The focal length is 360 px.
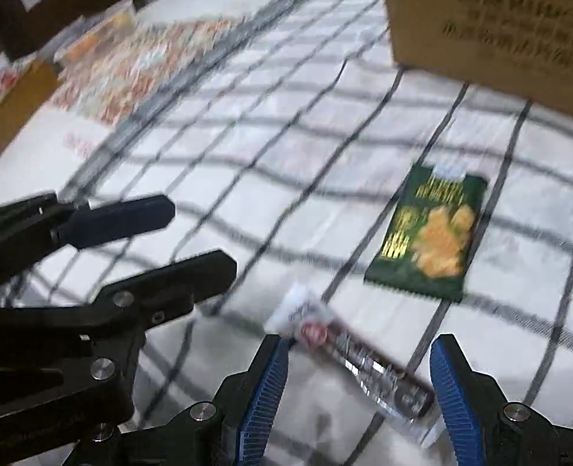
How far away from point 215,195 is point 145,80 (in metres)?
0.345

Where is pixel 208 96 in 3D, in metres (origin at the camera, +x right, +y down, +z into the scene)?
(-0.092, -0.151, 0.380)

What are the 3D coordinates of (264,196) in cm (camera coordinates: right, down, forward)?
(-1.6, -2.6, 25.8)

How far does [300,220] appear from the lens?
0.769 ft

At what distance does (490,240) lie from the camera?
0.182 m

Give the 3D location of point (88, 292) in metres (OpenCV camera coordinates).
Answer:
(-0.171, 0.047, 0.272)

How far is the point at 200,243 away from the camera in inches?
10.00

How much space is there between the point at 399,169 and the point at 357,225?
0.052 m

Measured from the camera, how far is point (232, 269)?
138 mm

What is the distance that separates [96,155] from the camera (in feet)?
1.327

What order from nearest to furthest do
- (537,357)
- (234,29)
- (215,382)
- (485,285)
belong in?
(537,357), (485,285), (215,382), (234,29)

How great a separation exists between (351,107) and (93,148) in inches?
13.45

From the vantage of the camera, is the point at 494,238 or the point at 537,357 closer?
the point at 537,357

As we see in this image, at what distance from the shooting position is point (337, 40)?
1.206ft

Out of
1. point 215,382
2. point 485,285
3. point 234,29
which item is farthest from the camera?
point 234,29

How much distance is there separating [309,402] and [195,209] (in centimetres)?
17.0

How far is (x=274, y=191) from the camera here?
0.257 meters

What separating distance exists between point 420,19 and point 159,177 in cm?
26.3

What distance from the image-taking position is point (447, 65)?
0.850ft

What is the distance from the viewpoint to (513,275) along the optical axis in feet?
0.544

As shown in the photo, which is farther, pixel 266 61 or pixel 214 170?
pixel 266 61

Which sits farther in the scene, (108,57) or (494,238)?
(108,57)

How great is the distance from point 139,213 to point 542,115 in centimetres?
28.5
